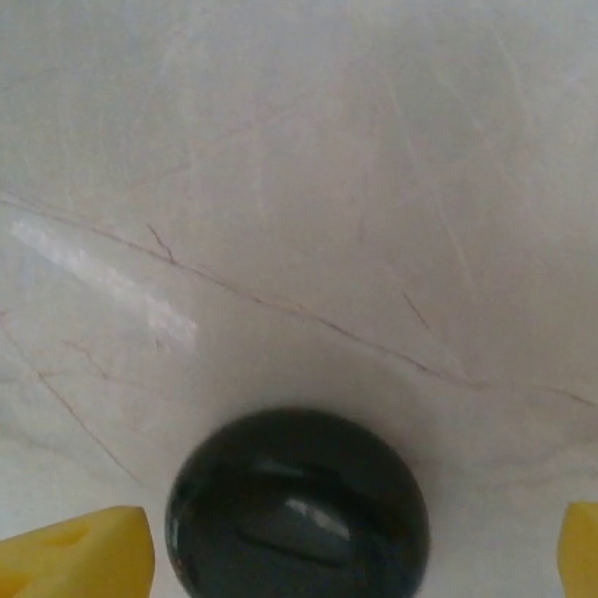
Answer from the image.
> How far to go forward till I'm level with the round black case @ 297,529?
Around 0.6 cm forward.
